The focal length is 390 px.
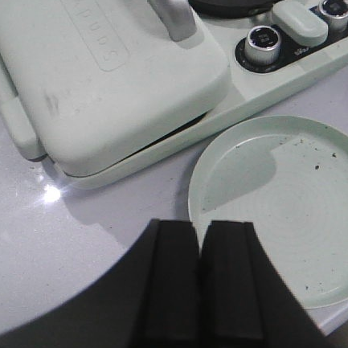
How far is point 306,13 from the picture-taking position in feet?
1.146

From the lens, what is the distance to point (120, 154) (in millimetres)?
320

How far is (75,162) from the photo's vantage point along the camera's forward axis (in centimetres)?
30.8

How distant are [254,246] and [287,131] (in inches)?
12.50

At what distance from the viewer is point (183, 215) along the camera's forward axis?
375 millimetres

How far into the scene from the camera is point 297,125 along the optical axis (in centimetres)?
39.3

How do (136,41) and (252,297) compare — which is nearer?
(252,297)

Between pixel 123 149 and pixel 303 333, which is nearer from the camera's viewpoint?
pixel 303 333

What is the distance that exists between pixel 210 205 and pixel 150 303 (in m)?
0.293

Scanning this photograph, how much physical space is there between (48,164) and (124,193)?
0.085 meters

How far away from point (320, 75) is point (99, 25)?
21.8 centimetres

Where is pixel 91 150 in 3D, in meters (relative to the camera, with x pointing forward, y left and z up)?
(0.305, 0.063, 0.018)

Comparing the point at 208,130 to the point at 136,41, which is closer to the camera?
the point at 136,41

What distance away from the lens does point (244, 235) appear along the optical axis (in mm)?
107

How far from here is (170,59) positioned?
32.0 centimetres

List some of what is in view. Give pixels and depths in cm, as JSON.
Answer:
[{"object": "table", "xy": [0, 225], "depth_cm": 38.1}]

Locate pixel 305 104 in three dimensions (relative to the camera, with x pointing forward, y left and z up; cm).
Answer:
(42.0, -14.4, 7.5)

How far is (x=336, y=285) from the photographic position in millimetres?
330
